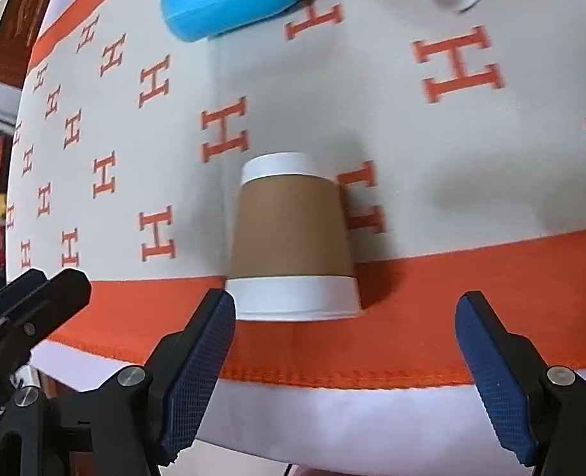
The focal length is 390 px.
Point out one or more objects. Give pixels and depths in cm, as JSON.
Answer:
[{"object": "brown paper cup", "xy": [292, 242], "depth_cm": 20.0}]

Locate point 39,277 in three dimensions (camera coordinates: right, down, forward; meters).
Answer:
(-0.174, 0.031, 0.226)

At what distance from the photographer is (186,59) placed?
341 millimetres

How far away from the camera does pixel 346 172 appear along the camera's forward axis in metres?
0.249

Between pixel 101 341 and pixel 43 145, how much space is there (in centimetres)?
33.3

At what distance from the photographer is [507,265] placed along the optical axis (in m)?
0.195

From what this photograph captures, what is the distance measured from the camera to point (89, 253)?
1.351ft

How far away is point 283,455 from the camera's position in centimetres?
27.0

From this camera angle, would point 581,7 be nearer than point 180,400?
No

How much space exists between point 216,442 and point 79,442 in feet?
0.866

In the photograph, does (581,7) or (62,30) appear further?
(62,30)

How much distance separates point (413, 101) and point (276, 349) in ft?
0.631

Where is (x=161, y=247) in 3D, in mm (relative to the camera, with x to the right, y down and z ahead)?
(-119, 10, 340)

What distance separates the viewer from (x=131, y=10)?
41.5 centimetres

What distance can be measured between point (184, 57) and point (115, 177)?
146 mm

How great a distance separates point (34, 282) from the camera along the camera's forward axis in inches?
8.71

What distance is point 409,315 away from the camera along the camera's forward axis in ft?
0.735

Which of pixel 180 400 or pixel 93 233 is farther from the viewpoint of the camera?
pixel 93 233
